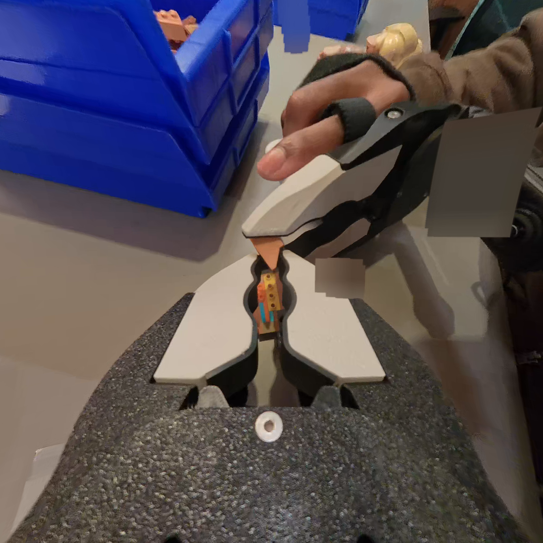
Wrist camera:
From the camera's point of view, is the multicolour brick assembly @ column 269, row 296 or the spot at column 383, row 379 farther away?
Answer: the multicolour brick assembly @ column 269, row 296
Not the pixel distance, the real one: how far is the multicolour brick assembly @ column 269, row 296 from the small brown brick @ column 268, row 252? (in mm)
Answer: about 70 millimetres
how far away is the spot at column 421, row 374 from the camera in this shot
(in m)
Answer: about 0.064 metres
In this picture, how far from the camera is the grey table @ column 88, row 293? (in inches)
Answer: about 7.6 inches
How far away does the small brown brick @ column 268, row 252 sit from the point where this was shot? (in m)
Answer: about 0.121 metres
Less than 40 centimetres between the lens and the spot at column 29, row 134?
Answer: yes
